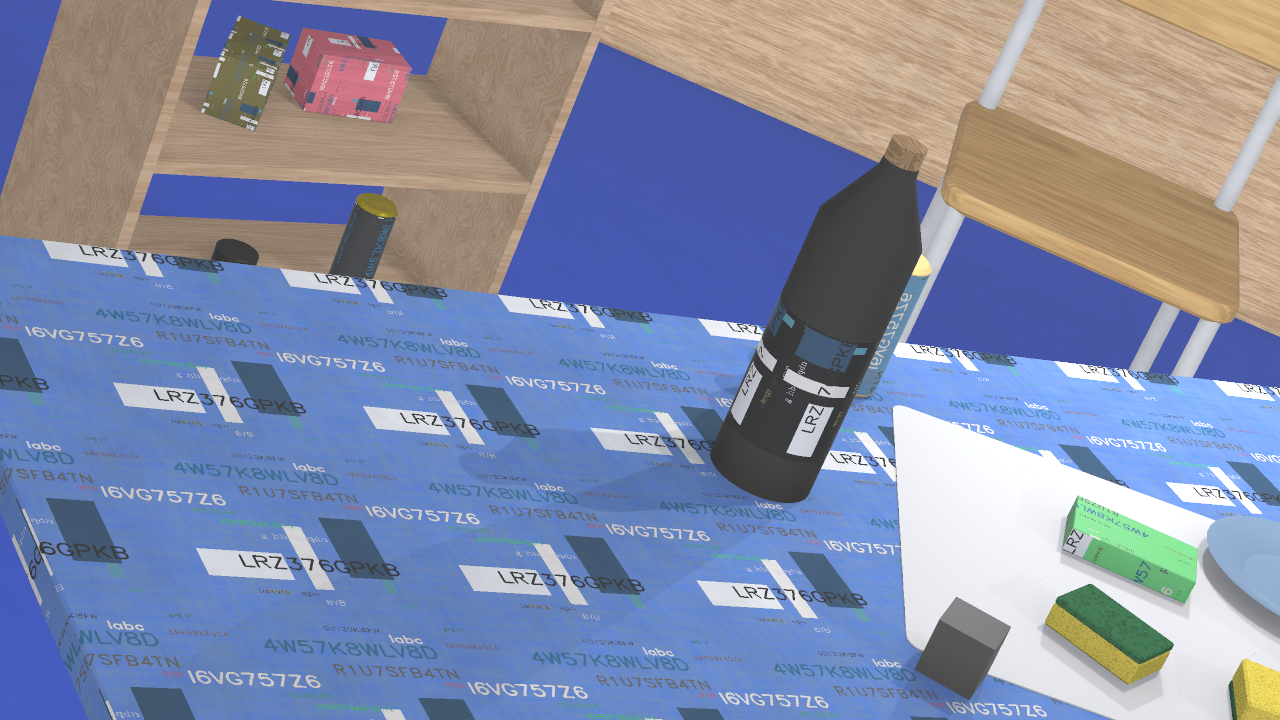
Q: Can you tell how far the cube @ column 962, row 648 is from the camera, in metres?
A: 2.28 metres
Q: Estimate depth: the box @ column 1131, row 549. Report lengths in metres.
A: 2.57 metres
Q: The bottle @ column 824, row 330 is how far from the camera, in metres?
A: 2.38 metres
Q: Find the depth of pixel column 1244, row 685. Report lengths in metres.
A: 2.42 metres
